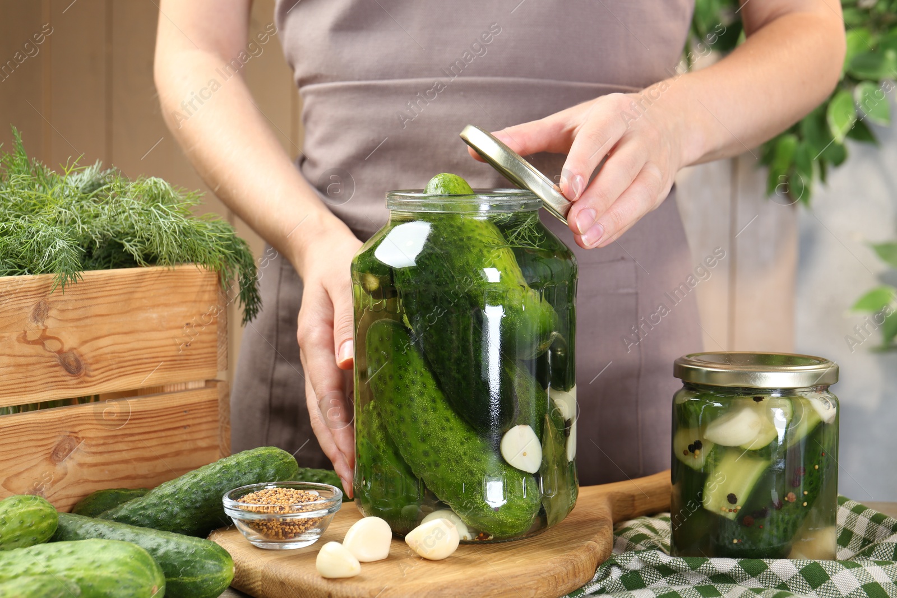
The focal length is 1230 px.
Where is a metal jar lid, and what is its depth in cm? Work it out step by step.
Position in the image: (756, 369)
Edge pixels: (673, 367), (836, 373)
Apparent size = sqrt((836 - 673)^2 + (373 - 367)^2) = 163 px
True size: about 10.2 cm
Depth = focal length * true size / apparent size = 1230 * 10.2 / 163 = 77.0 cm
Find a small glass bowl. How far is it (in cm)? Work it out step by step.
Position in the image: (283, 515)
Edge pixels: (231, 518), (339, 508)
Apparent size = sqrt((339 - 231)^2 + (518 - 508)^2) = 108 px
True size: about 6.9 cm
Depth = focal length * true size / apparent size = 1230 * 6.9 / 108 = 78.6 cm
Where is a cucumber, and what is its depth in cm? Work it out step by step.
Position in the image: (445, 440)
Edge pixels: (368, 331), (518, 533)
Apparent size = sqrt((518 - 368)^2 + (533 - 331)^2) = 252 px
True size: about 15.4 cm
Depth = focal length * true size / apparent size = 1230 * 15.4 / 252 = 75.2 cm
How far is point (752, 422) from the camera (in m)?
0.766
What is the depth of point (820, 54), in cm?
104.6
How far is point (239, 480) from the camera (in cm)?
83.7
